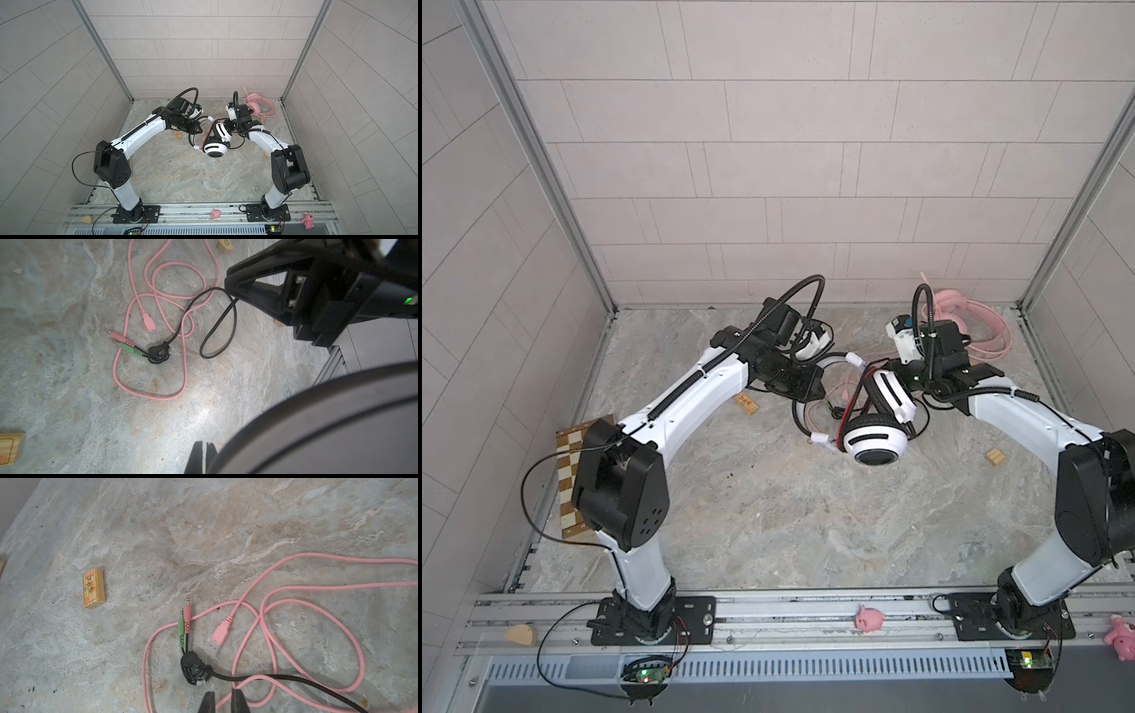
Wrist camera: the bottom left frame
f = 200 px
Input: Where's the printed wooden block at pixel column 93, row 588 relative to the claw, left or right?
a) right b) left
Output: b)
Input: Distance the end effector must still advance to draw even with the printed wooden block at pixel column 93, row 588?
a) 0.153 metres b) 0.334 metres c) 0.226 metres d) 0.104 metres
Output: c)
